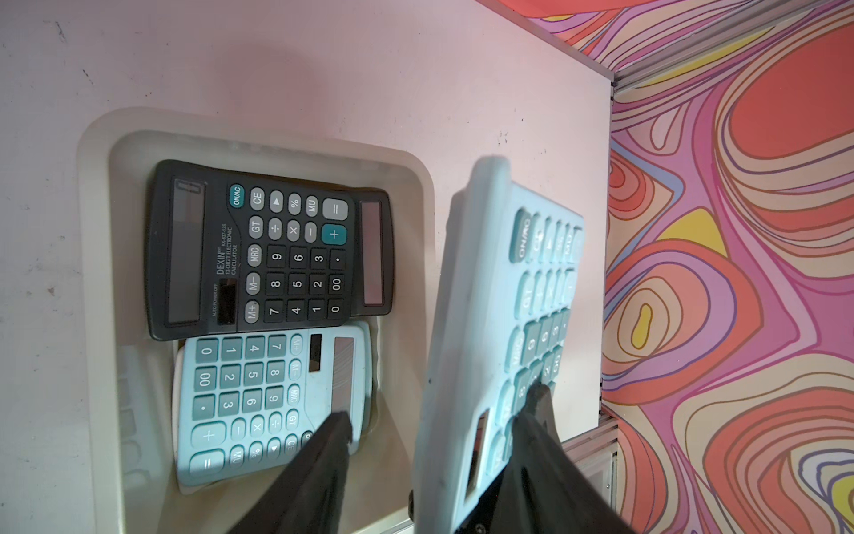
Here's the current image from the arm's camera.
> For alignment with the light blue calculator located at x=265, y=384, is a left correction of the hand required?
yes
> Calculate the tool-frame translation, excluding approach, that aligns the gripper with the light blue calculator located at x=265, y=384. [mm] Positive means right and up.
[-147, -125]
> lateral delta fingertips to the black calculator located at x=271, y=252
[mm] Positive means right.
-133
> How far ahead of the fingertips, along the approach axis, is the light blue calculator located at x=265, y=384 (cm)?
13.1
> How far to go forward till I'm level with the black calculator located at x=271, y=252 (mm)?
167
